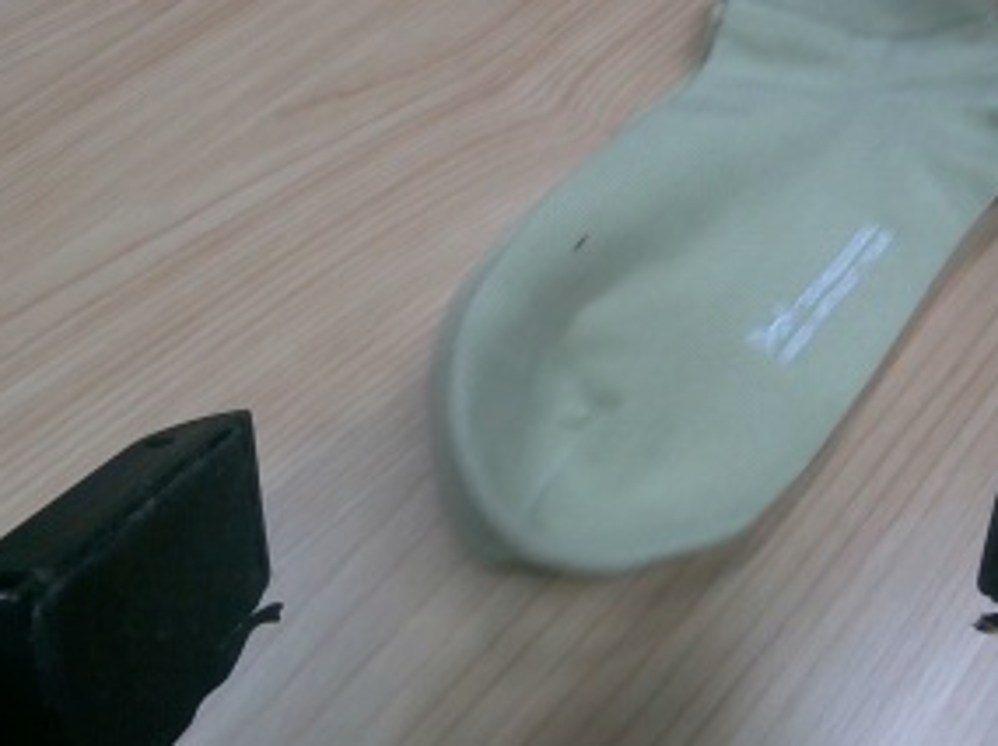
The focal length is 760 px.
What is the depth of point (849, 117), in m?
0.197
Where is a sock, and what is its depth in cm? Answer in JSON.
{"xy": [681, 320], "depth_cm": 16.9}
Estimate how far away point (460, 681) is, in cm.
13.6
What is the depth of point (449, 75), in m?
0.201
